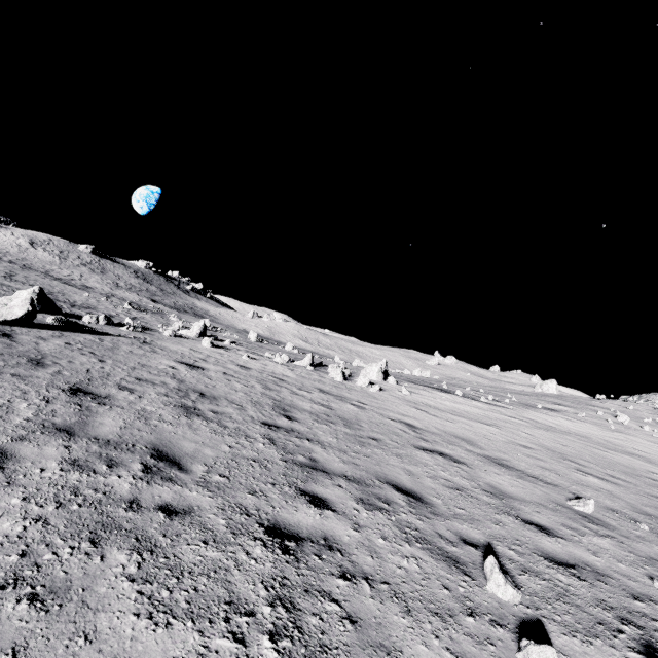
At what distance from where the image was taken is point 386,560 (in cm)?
390

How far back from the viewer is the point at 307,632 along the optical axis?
107 inches

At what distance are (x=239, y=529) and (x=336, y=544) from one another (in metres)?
1.18

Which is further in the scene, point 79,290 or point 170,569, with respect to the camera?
point 79,290

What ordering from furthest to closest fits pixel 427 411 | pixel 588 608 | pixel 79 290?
pixel 79 290 → pixel 427 411 → pixel 588 608

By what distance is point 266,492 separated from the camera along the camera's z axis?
4781 millimetres

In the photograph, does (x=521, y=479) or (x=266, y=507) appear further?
(x=521, y=479)

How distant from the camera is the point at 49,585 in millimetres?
2578

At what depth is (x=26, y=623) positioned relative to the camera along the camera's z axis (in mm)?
2266

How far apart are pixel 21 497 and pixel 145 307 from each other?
44162 millimetres

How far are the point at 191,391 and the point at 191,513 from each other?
5.84 meters

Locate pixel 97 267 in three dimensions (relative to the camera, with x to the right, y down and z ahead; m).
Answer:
(-52.68, -13.90, 74.75)

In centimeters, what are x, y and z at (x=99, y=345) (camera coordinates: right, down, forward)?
(-864, 64, 1237)

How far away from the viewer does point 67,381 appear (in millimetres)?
7414

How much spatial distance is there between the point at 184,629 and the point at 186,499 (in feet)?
5.93

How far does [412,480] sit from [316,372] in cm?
1270

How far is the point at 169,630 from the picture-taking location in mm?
2461

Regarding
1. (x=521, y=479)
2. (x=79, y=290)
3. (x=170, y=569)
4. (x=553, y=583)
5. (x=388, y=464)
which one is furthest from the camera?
(x=79, y=290)

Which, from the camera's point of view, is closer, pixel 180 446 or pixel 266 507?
pixel 266 507

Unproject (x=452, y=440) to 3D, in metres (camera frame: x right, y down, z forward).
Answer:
(3.96, 3.57, 10.52)

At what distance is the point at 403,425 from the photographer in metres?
11.1

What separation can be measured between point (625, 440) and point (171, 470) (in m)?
22.3

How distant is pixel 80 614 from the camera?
2418 mm
